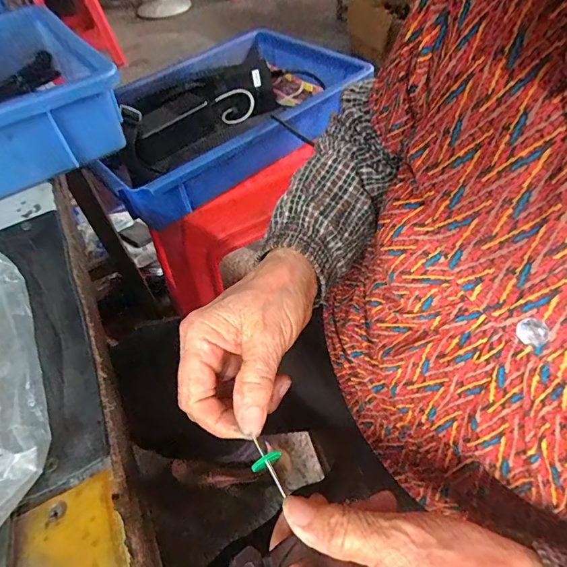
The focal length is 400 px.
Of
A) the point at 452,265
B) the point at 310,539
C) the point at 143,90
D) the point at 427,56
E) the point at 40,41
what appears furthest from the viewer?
the point at 143,90

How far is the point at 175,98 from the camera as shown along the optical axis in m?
0.668

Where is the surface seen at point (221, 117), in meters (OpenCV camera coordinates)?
(-0.104, -0.279, 0.666)

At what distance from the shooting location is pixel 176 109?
2.115ft

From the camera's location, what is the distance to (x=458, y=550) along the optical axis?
169 mm

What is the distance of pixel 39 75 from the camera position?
547mm

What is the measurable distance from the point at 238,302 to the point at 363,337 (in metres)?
0.122

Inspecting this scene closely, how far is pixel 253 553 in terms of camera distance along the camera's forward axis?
171 mm

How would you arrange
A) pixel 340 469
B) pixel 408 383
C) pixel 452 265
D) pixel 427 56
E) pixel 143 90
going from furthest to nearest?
pixel 143 90 > pixel 340 469 > pixel 408 383 > pixel 427 56 > pixel 452 265

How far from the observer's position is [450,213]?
0.679 feet

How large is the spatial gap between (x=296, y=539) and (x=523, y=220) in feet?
0.599

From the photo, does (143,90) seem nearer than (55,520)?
No

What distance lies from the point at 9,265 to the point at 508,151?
0.321 m

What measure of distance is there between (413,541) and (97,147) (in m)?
0.406

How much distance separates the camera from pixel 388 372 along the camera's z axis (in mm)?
274

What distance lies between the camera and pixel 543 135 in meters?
0.170

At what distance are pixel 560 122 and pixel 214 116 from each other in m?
0.586

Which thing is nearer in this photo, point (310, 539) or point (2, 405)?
point (310, 539)

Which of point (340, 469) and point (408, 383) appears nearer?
point (408, 383)

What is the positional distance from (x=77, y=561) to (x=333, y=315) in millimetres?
246

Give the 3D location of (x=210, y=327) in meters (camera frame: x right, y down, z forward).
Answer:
(-0.042, 0.026, 0.229)

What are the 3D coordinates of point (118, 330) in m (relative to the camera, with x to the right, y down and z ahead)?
(-0.423, 0.120, 1.013)

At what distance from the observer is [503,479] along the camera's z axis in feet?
0.746
